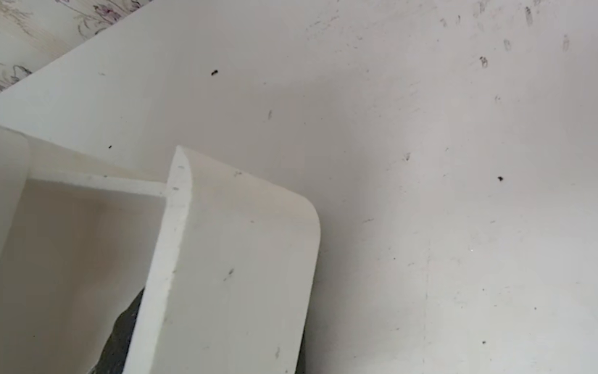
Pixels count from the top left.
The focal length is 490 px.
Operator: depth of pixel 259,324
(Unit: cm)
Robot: 23.5
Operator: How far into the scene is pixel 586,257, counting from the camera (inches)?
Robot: 8.9
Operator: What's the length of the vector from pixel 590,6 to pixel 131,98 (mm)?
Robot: 447
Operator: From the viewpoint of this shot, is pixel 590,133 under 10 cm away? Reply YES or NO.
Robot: NO
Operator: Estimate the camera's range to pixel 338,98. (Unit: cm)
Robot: 37.8
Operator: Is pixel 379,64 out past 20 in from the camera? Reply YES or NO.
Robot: NO
